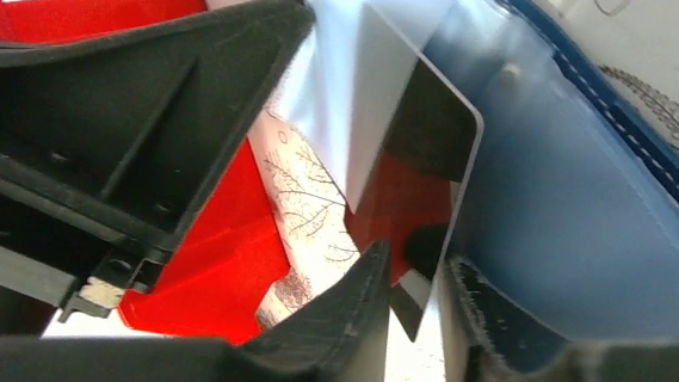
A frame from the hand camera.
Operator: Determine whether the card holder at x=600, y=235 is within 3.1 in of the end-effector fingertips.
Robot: Yep.
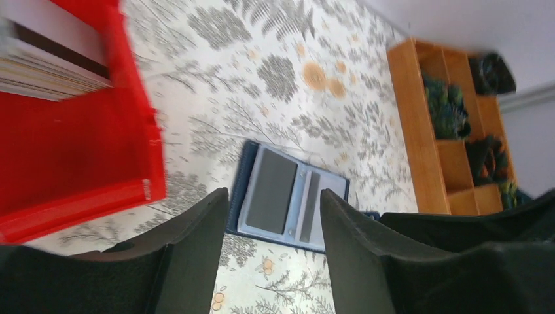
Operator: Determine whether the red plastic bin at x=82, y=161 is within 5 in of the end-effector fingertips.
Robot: Nope.
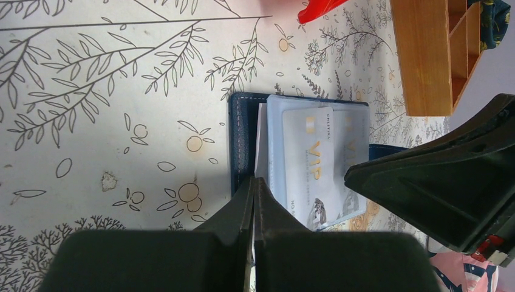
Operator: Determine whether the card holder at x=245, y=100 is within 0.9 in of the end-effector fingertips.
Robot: Nope.
